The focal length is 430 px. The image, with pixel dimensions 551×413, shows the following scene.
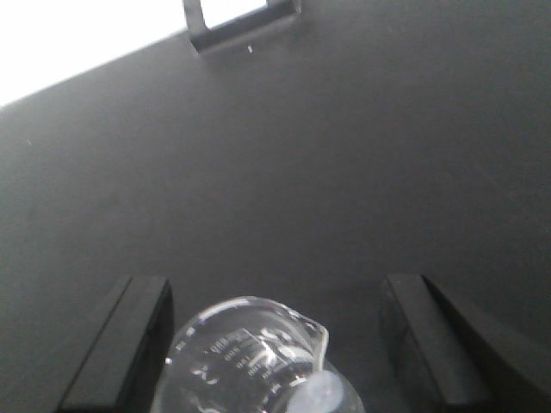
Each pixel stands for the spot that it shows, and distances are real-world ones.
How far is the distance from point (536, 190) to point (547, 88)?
0.094 m

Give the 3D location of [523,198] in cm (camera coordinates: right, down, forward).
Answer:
(15.5, 0.3, 26.6)

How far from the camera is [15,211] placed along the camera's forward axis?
50.8cm

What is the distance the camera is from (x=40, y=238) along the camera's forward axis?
0.450m

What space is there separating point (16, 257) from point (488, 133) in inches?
18.08

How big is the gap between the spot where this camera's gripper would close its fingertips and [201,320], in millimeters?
82

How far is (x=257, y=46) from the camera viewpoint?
518 mm

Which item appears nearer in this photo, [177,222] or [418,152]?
[418,152]

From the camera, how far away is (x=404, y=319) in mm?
125

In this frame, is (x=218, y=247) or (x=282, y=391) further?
(x=218, y=247)

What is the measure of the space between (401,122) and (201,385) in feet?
0.833

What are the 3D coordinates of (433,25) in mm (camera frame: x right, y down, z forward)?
(152, -161, 408)

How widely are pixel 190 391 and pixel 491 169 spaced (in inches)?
9.15

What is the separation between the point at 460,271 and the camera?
0.253 meters

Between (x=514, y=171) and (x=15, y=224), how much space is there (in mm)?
500

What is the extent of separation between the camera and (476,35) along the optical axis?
37.5 centimetres

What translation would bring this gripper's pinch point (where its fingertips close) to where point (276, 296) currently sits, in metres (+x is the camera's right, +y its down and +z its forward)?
(0.001, 0.040, 0.169)

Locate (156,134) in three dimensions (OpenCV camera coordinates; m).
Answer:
(-0.136, -0.068, 0.487)

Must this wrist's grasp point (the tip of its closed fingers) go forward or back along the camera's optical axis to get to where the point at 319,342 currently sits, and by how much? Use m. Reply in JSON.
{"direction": "forward", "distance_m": 0.043}

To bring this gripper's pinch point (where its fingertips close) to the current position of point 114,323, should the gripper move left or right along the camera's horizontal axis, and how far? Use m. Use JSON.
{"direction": "left", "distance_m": 0.033}

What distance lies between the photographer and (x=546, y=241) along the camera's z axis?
0.803 ft

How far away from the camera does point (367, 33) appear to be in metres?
0.443

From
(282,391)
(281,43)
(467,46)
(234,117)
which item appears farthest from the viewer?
(281,43)

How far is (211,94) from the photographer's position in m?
0.493

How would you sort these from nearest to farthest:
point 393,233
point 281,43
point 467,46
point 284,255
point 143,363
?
point 143,363 < point 393,233 < point 284,255 < point 467,46 < point 281,43

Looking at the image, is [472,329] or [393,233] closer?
[472,329]

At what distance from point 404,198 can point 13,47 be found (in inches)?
27.36
